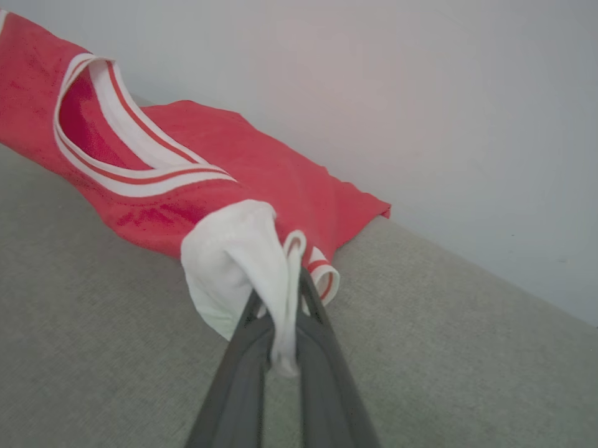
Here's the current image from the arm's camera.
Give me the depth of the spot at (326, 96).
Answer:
I'd say 0.414 metres.
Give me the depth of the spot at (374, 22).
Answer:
I'd say 0.337 metres.
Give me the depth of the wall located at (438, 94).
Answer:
I'd say 0.356 metres.
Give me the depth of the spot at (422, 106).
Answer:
I'd say 0.372 metres.
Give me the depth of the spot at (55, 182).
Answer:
I'd say 0.292 metres.
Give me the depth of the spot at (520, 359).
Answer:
I'd say 0.264 metres.
